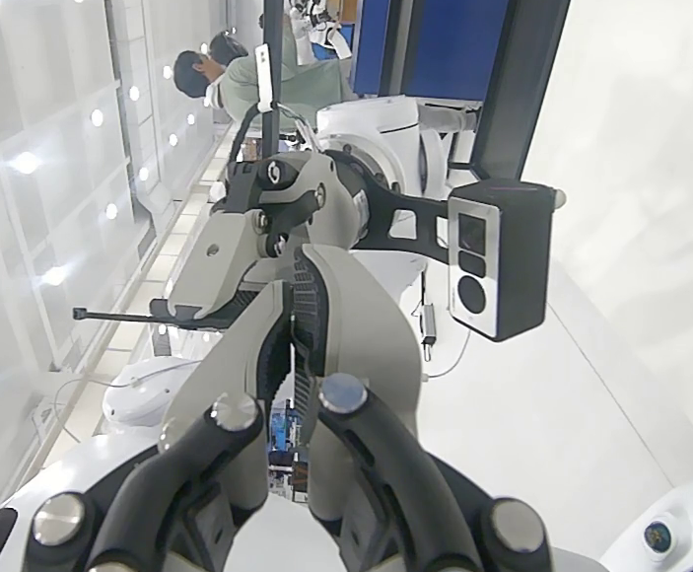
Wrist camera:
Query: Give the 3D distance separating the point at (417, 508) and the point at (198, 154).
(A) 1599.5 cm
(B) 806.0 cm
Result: B
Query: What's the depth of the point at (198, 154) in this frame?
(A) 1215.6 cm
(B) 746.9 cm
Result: B
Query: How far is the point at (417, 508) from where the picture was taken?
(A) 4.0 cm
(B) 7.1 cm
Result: B
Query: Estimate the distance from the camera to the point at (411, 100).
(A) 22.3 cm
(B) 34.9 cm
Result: B
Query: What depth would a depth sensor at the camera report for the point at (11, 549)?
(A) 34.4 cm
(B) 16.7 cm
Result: A
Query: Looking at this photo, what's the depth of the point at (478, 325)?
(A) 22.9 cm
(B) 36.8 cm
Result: A
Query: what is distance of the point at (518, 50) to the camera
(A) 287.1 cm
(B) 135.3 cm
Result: B
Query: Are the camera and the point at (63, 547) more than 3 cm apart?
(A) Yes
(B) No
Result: A
